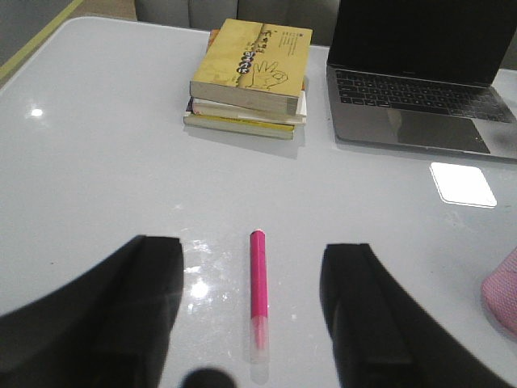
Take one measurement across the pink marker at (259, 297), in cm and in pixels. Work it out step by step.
Physical size ≈ 12.3 cm
Edge pixels: (258, 229), (260, 361)
Size in pixels = √((260 − 258)² + (361 − 229)²) = 132 px
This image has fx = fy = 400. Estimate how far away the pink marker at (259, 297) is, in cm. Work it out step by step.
Distance = focal length × physical size / size in pixels = 400 × 12.3 / 132 = 37.3 cm
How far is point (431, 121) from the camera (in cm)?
60.6
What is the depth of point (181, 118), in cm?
55.8
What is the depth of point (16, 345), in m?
0.063
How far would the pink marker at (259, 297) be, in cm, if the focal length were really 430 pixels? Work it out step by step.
Distance = focal length × physical size / size in pixels = 430 × 12.3 / 132 = 40.1 cm
